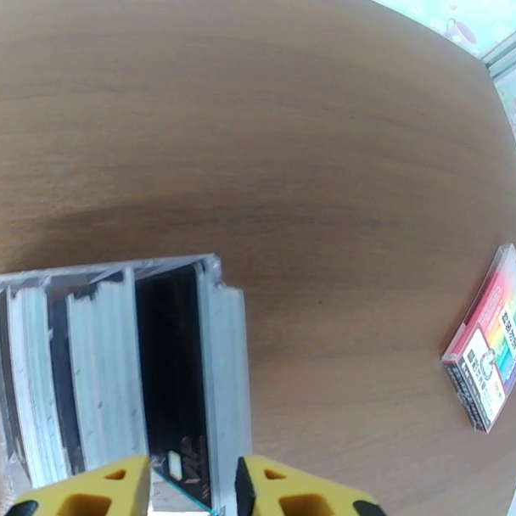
1. Approach-axis distance from fingertips to the small rainbow-striped rectangle at column 493, row 344, please. I need it in centimetres. Answer in a sentence.
The remaining forward travel before the fingers are even with the small rainbow-striped rectangle at column 493, row 344 is 10.4 centimetres.
2. What's the approach-axis offset to the credit cards at column 119, row 372 from the fingertips, in centimetres? Answer in a sentence.
Depth-wise, along the approach, the credit cards at column 119, row 372 lies in front of the fingers by 3.4 centimetres.
3. Could you tell me the side and height adjustment to line the gripper up with the credit cards at column 119, row 372, in centimetres? Answer in a sentence.
For a straight-on approach to the credit cards at column 119, row 372, shift the end effector 3.3 centimetres to the left and 0.1 centimetres up.
4. How far to the left or right of where the gripper is pointing is the small rainbow-striped rectangle at column 493, row 344, in centimetres? Answer in a sentence.
The side-to-side move that centers the gripper on the small rainbow-striped rectangle at column 493, row 344 is 22.4 centimetres to the right.
